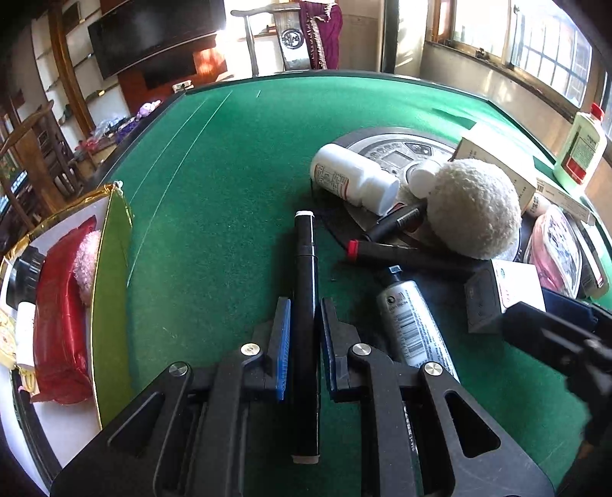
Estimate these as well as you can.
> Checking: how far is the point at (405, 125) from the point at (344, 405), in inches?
12.3 inches
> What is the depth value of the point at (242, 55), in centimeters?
142.6 centimeters
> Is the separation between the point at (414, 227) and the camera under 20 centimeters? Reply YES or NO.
YES
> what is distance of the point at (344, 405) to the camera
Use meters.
0.099 meters
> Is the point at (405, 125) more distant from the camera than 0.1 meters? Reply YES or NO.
YES
